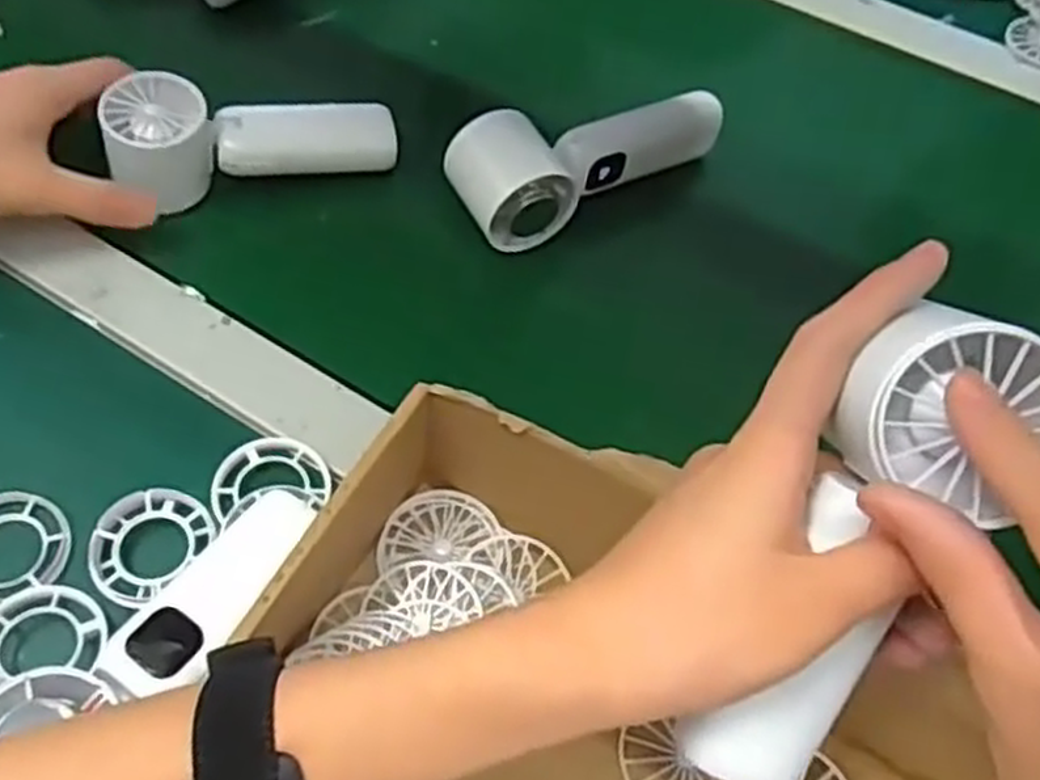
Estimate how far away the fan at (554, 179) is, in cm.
53.6
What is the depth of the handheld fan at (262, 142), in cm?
53.5
